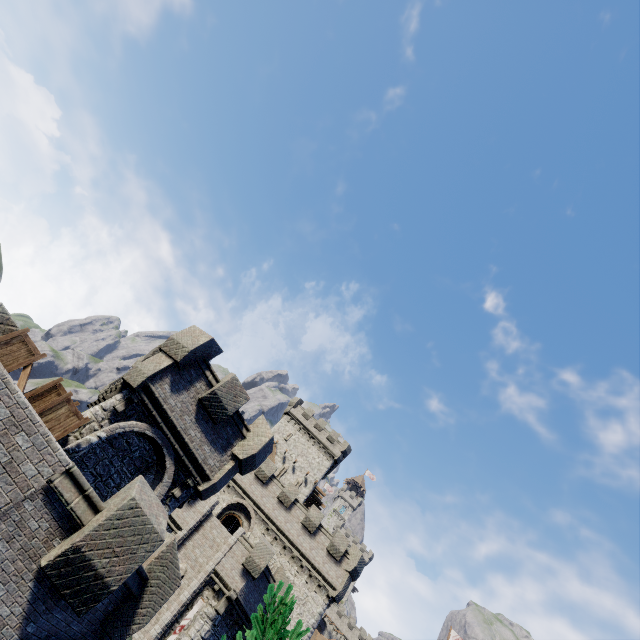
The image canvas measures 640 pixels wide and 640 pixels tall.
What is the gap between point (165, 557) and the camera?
942 centimetres

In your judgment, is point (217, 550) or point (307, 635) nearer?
point (217, 550)

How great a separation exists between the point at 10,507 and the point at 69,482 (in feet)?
3.16

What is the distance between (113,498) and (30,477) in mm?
1829

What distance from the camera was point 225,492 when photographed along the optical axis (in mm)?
28734

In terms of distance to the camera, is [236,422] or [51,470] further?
[236,422]

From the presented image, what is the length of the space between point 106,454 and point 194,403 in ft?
17.5

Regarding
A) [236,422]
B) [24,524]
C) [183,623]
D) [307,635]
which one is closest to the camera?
[24,524]

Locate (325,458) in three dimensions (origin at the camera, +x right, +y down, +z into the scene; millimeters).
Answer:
(802, 20193, 46656)

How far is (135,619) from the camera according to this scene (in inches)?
339

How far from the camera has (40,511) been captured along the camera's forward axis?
675cm

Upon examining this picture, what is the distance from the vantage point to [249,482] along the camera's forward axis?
29.6 metres

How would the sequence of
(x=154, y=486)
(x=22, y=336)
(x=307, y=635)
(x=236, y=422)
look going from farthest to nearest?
(x=307, y=635)
(x=236, y=422)
(x=154, y=486)
(x=22, y=336)

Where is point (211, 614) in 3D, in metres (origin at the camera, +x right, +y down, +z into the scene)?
(-6.91, 18.75, 20.38)

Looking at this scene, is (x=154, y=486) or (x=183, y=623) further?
(x=183, y=623)

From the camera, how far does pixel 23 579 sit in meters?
6.36

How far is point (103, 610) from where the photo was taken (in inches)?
316

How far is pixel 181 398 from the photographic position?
13141 millimetres

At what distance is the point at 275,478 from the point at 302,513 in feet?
12.8

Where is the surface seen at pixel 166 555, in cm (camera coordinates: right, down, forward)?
(-453, 696, 945)

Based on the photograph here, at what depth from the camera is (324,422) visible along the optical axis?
49.4 m

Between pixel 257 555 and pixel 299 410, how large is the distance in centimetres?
2783

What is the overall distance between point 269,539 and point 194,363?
21.7 meters
